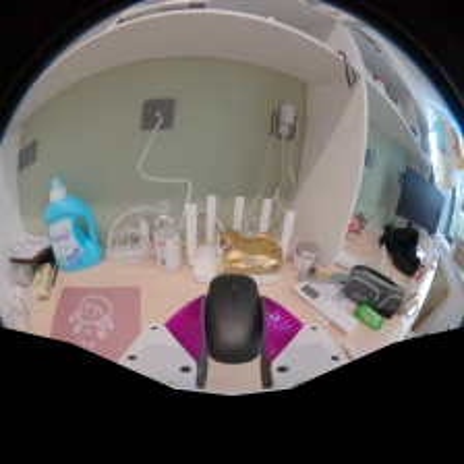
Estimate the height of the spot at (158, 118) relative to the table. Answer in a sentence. Its height is 39.3 cm.
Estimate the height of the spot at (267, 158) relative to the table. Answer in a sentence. Its height is 28.9 cm.
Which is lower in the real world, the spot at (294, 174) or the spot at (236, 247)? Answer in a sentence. The spot at (236, 247) is lower.
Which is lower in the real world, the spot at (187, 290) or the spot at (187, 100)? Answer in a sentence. The spot at (187, 290) is lower.
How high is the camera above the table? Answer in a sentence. It's 32.3 cm up.
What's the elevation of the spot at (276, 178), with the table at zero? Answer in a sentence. Its height is 22.6 cm.
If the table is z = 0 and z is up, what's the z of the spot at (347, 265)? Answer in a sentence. It's 1.8 cm up.
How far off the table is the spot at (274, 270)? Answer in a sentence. It's 4.9 cm up.
